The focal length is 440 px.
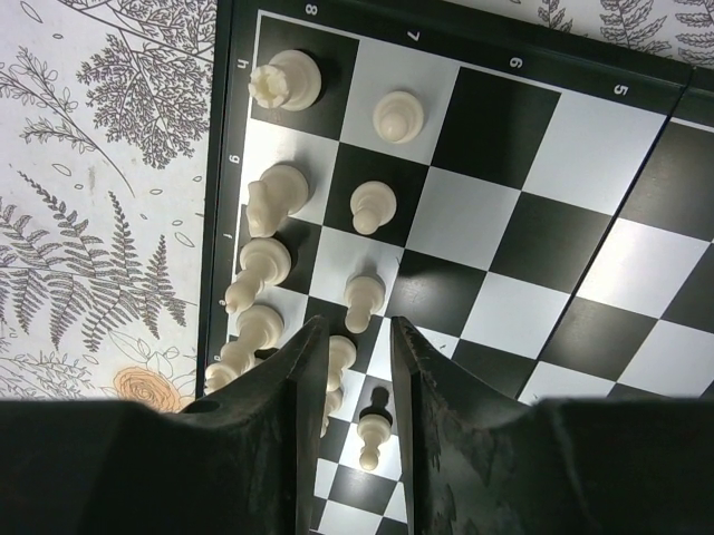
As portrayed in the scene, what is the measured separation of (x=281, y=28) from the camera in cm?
13.4

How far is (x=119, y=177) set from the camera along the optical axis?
0.18 metres

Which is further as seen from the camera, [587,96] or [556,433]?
[587,96]

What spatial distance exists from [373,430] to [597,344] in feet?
0.33

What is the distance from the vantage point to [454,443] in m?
0.05

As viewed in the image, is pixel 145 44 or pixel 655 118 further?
pixel 145 44

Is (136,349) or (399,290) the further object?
(136,349)

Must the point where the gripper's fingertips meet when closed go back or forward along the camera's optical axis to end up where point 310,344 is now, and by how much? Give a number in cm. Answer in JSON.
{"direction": "back", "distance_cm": 3.2}

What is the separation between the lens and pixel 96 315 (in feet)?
0.74

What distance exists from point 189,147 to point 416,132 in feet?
0.31

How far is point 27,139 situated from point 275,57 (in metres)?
0.13

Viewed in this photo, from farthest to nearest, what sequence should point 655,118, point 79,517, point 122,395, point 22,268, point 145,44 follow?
point 122,395 > point 22,268 > point 145,44 > point 655,118 > point 79,517

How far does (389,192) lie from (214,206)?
6.8 cm

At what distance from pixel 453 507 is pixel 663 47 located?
150mm

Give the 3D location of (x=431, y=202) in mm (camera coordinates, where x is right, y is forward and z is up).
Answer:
(24, 152, 24)

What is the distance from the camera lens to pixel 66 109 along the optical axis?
0.17m

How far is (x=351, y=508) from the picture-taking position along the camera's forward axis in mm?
238

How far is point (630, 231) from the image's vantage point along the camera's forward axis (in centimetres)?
14.5

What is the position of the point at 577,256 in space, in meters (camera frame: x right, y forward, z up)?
(0.076, 0.152, 0.005)

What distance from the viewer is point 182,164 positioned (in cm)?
17.8

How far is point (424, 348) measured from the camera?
0.11 meters

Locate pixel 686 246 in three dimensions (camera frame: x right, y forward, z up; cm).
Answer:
(10.9, 14.5, 0.8)

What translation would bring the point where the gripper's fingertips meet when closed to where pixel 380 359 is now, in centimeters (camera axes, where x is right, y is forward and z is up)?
(1.0, 3.7, -1.8)

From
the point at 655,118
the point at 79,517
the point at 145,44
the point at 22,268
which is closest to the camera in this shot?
the point at 79,517

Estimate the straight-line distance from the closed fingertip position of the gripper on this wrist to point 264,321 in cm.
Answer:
4.7

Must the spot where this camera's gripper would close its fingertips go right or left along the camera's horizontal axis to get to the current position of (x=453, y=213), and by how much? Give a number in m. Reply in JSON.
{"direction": "right", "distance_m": 0.034}

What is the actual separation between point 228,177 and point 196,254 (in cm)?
5.3
